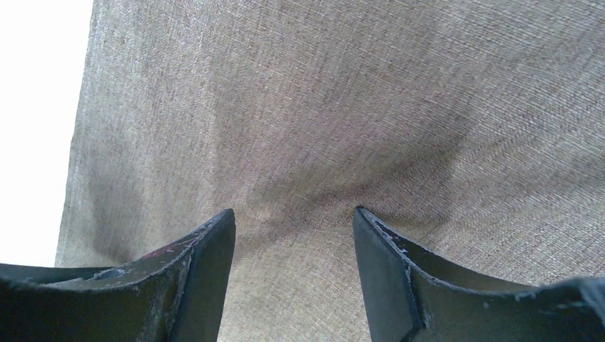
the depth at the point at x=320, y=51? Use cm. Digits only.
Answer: 13.8
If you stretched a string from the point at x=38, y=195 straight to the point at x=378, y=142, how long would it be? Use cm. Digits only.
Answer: 27.7
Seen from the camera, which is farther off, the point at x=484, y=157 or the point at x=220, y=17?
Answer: point at x=220, y=17
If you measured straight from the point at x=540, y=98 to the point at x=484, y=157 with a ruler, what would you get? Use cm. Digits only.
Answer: 2.8
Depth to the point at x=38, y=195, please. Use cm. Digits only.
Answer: 25.1
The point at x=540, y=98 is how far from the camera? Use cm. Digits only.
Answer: 11.3
